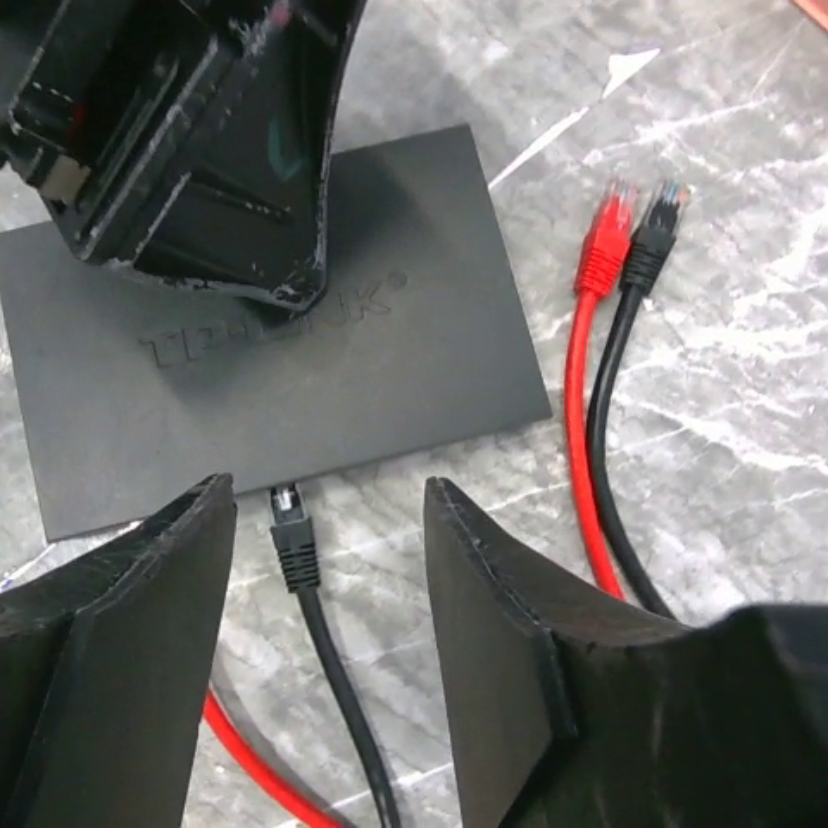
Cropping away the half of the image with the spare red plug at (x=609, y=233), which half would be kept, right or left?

left

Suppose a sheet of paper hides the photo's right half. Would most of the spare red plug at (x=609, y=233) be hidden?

yes

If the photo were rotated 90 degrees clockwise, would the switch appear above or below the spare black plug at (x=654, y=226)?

above

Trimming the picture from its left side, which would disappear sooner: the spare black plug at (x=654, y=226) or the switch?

the switch

